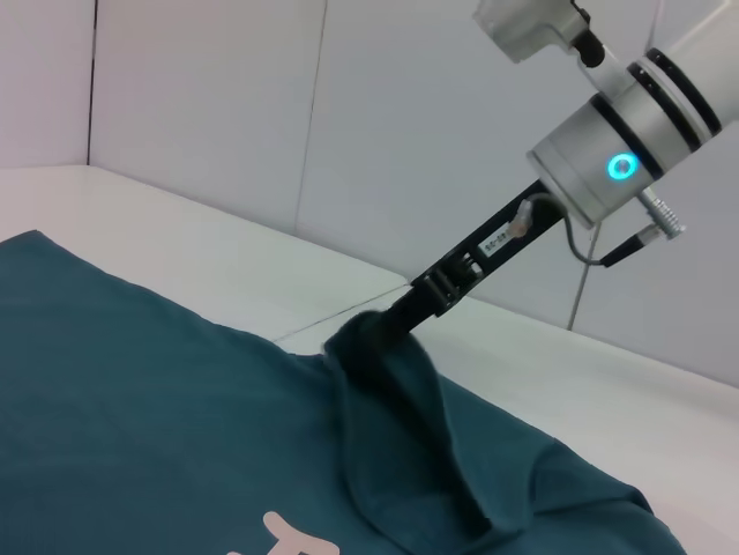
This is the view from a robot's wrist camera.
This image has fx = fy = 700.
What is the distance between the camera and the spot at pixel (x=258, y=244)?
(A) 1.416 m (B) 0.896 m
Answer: B
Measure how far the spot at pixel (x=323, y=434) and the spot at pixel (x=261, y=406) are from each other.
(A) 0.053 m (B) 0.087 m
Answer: A
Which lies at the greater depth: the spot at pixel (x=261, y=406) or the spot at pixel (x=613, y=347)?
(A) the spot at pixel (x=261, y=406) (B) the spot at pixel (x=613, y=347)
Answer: B
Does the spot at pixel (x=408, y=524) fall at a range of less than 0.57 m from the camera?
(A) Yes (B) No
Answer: A
